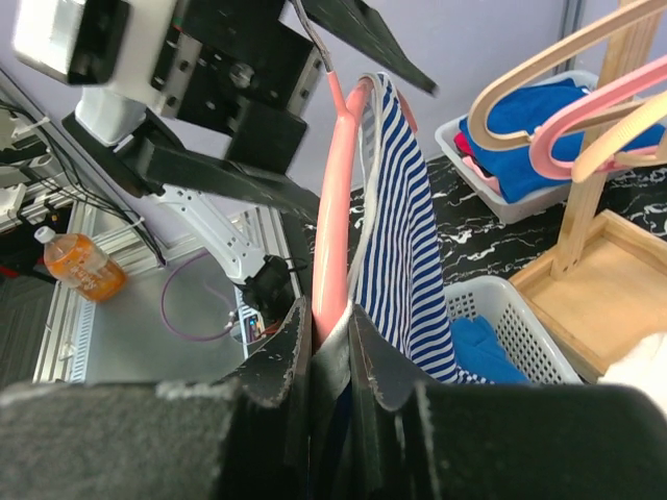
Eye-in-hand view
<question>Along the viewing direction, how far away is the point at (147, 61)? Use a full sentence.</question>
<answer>The depth of the point at (147, 61) is 7.9 inches.</answer>
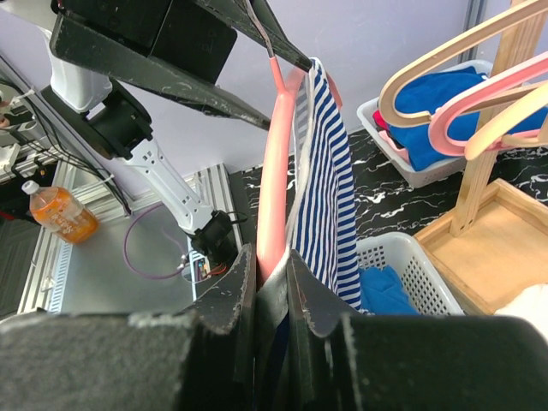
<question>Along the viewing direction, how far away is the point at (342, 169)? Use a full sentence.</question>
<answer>The depth of the point at (342, 169) is 9.0 inches.</answer>
